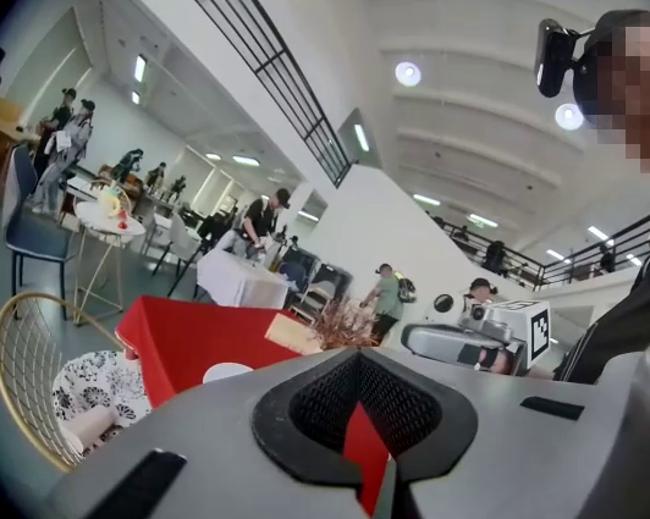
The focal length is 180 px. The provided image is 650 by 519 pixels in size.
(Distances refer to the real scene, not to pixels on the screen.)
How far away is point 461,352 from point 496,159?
6.364 metres

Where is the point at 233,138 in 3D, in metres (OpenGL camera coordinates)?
(-2.072, 2.618, -3.516)

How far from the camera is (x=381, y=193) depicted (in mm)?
3821

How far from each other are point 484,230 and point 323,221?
7.027 metres

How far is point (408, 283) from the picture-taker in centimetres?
302.5

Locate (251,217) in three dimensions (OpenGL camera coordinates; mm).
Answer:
(-819, 452, -1984)

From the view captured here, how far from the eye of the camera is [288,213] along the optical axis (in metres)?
3.636

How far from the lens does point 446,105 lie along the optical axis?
10.929 feet

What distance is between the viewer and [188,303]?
53.6 cm

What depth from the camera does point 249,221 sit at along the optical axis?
1.964 meters

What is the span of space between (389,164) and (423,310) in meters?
5.304

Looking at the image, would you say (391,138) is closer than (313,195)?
No

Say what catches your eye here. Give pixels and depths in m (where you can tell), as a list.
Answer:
- plate [225,373]: 0.358 m
- red table [185,337]

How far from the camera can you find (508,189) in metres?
3.881

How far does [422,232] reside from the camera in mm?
3232

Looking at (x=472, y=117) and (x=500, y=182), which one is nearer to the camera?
(x=472, y=117)

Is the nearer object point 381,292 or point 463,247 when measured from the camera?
point 381,292

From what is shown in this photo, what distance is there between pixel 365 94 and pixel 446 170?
365.9 centimetres
